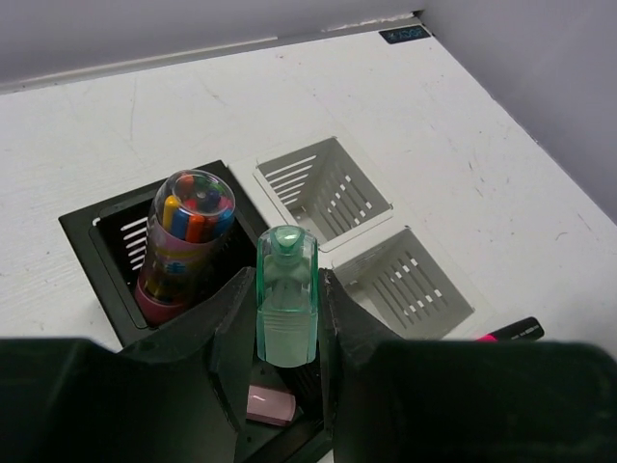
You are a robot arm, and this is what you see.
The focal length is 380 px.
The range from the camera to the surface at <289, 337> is 16.3 cm.
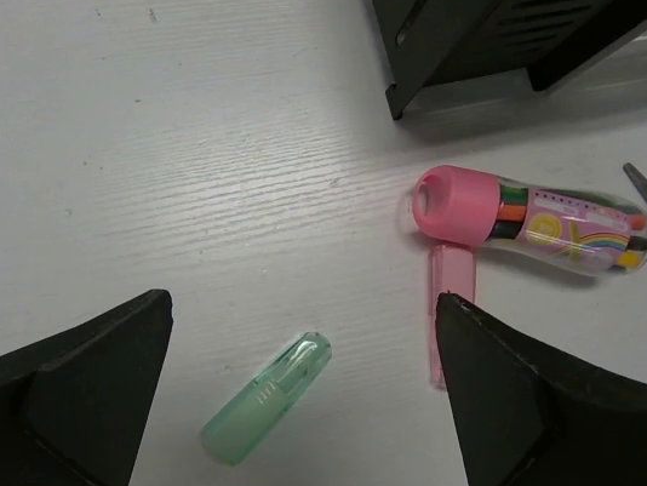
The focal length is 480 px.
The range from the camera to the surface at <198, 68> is 28.3 cm.
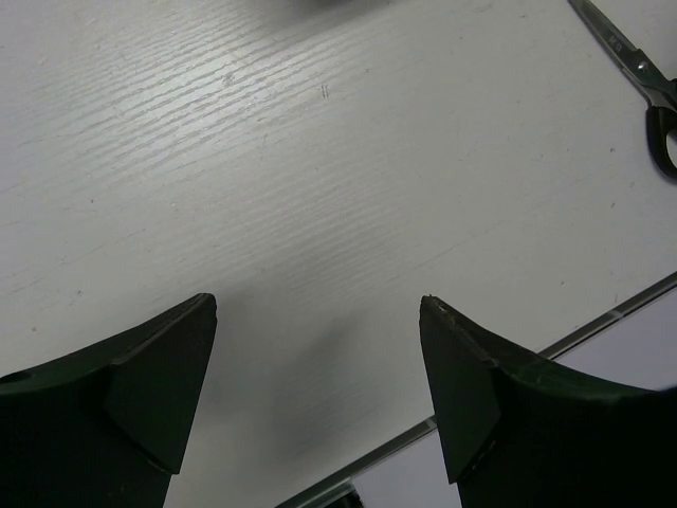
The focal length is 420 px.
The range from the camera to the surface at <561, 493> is 6.3 cm.
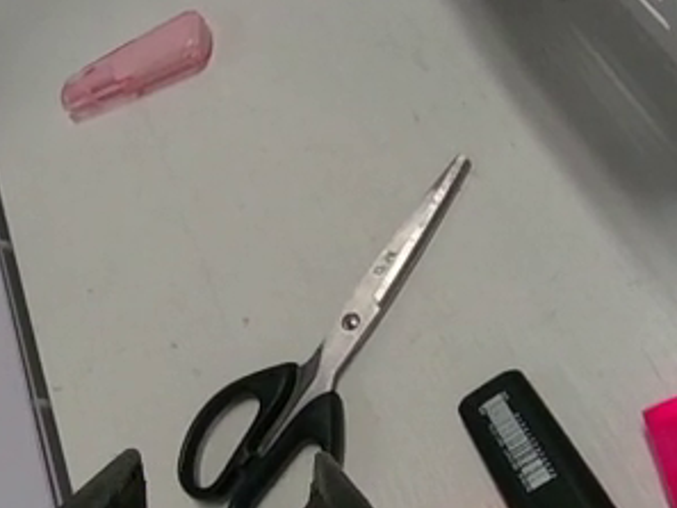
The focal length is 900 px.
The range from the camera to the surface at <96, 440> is 36.4 cm.
